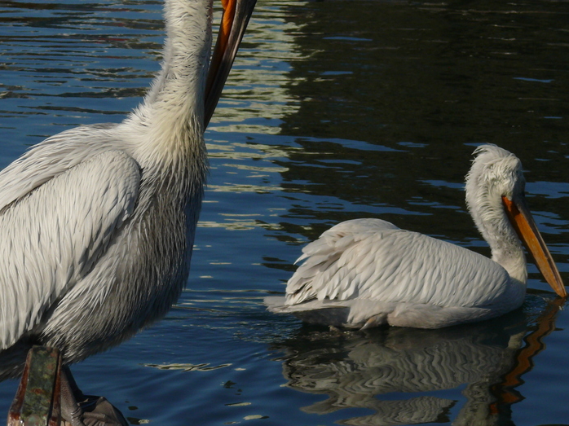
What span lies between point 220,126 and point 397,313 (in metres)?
6.33

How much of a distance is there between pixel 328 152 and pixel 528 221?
385cm

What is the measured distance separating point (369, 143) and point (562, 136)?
1.55 m

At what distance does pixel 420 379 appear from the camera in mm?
10787

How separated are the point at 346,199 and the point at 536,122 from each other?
148 inches

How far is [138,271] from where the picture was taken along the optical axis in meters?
7.67

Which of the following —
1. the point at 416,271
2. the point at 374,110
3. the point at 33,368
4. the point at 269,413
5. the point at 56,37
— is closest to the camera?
the point at 33,368

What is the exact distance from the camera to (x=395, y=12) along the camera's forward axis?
25.8 metres

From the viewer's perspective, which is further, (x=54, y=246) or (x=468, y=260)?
(x=468, y=260)

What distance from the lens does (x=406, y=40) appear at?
23.4 meters

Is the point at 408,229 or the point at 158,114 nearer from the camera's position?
the point at 158,114

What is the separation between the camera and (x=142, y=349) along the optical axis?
1092 centimetres

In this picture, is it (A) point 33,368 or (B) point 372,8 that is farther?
(B) point 372,8

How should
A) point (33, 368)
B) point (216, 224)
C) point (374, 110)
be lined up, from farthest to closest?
1. point (374, 110)
2. point (216, 224)
3. point (33, 368)

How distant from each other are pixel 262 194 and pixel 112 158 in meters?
7.61

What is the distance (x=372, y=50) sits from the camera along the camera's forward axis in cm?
2251

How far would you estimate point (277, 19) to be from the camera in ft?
81.8

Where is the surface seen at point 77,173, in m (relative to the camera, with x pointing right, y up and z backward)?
(-0.65, 0.13, -7.46)

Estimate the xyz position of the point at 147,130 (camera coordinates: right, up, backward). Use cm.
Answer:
(-45, 27, -777)

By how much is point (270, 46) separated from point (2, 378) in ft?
49.1

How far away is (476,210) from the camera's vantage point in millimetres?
13142

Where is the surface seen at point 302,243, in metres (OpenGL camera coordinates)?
(0.11, -0.17, -13.66)

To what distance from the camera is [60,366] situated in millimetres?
6898
